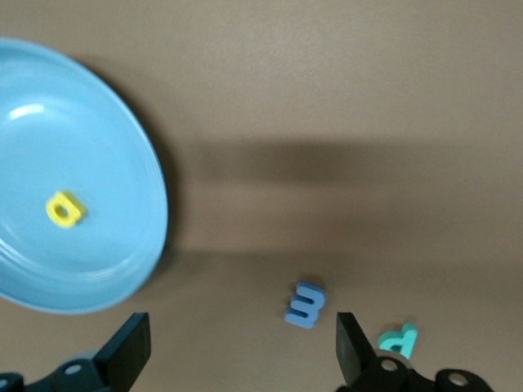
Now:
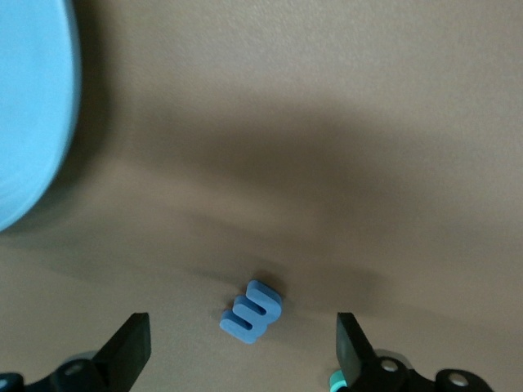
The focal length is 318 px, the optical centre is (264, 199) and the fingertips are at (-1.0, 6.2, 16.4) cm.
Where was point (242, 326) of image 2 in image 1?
[301, 316]
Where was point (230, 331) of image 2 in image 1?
[293, 322]
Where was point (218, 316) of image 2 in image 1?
[283, 314]
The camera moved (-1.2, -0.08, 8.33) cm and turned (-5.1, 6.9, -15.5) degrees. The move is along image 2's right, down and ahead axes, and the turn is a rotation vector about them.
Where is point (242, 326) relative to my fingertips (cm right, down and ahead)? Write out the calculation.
Same point in image 1: (301, 316)
Lens distortion: small
With the camera's turn undone = (301, 316) rotated by (5.1, -6.9, 15.5) degrees = (235, 285)
Parallax in y = 285 - 326 = -41 px
Pixels from centre = 285 - 199 = 86 px
Depth = (focal length * move down - pixels from centre * move ahead) / parallax = (318 * (-0.08) - 86 * 8.33) / (-41) = (-25.44 - 716.38) / (-41) = -741.82 / (-41) = 18.1 cm
Right of the camera = (x - centre x) * depth / focal length = (242 - 264) * 18.1 / 318 = -1.3 cm
Down from the camera = (y - centre y) * depth / focal length = (326 - 199) * 18.1 / 318 = 7.2 cm
From the fingertips = (right, down, depth) - fingertips = (-1.3, 7.2, 18.1) - (-1.0, 6.2, 16.4) = (-0.3, 1.0, 1.7) cm
Between the fingers? no
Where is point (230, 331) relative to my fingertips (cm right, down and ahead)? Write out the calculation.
Same point in image 1: (293, 322)
Lens distortion: small
With the camera's turn undone = (293, 322) rotated by (5.1, -6.9, 15.5) degrees = (226, 289)
Parallax in y = 289 - 331 = -42 px
Pixels from centre = 289 - 199 = 90 px
Depth = (focal length * move down - pixels from centre * move ahead) / parallax = (318 * (-0.08) - 90 * 8.33) / (-42) = (-25.44 - 749.7) / (-42) = -775.14 / (-42) = 18.5 cm
Right of the camera = (x - centre x) * depth / focal length = (230 - 264) * 18.5 / 318 = -2.0 cm
Down from the camera = (y - centre y) * depth / focal length = (331 - 199) * 18.5 / 318 = 7.7 cm
From the fingertips = (right, down, depth) - fingertips = (-2.0, 7.7, 18.5) - (-1.0, 6.2, 16.4) = (-1.0, 1.5, 2.1) cm
Between the fingers? no
